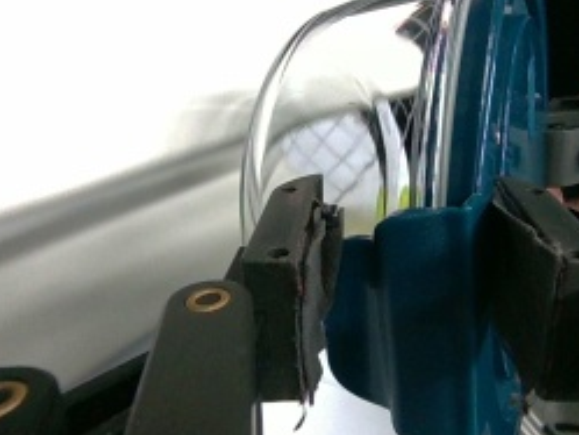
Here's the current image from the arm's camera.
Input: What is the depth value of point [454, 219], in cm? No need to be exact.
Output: ~9 cm
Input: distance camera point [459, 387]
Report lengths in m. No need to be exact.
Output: ~0.10 m
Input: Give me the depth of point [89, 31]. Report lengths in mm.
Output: ~475 mm
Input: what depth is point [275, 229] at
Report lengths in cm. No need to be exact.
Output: ~9 cm
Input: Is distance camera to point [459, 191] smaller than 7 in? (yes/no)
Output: Yes
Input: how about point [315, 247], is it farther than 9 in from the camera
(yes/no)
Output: No
